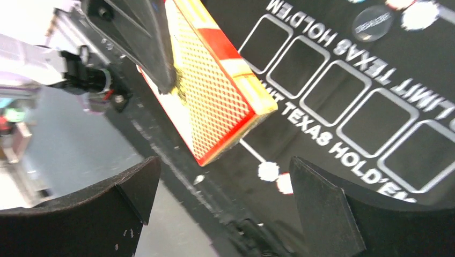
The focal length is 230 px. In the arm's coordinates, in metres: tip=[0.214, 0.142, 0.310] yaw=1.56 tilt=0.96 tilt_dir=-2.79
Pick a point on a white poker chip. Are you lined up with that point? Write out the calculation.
White poker chip: at (420, 15)
Going straight down, the gripper lands at: (298, 141)
Gap right in the image ~ 0.176 m
Gap up in the image ~ 0.186 m
Image right, in the arm's axes = (cos(yaw), sin(yaw)) = (cos(1.56), sin(1.56)) = (0.011, 1.000)
Image up, in the arm's axes = (-sin(yaw), cos(yaw)) = (-1.000, 0.011)
Move = gap right * image right + gap up * image up = 0.176 * (0.011, 1.000) + 0.186 * (-1.000, 0.011) = (-0.184, 0.178) m
New position = tip + move = (0.214, 0.142) + (-0.184, 0.178) = (0.030, 0.320) m
Length of the move = sqrt((-0.184)**2 + 0.178**2) = 0.256 m
Lined up (within 0.02 m)? 0.256 >= 0.02, so no
